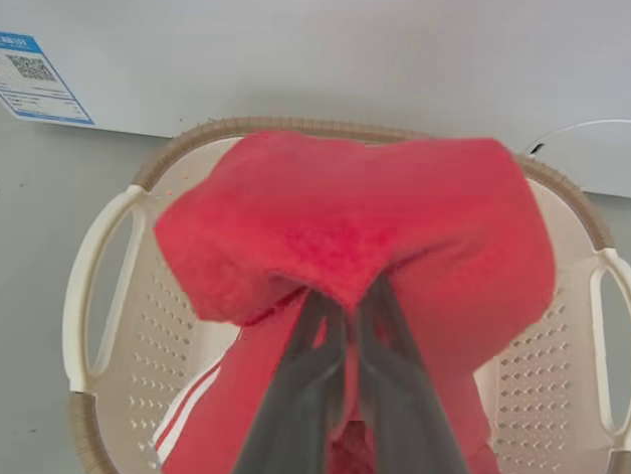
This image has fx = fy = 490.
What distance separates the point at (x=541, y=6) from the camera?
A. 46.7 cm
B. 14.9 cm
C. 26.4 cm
C.
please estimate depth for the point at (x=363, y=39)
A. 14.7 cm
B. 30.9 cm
B.
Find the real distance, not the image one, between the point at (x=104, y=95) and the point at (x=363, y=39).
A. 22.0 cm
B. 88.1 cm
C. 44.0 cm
A.
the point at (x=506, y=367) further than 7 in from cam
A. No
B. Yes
B.
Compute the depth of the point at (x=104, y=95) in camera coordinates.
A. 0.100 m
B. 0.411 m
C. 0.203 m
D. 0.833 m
B.
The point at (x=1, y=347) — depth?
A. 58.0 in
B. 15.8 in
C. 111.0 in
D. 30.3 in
B.
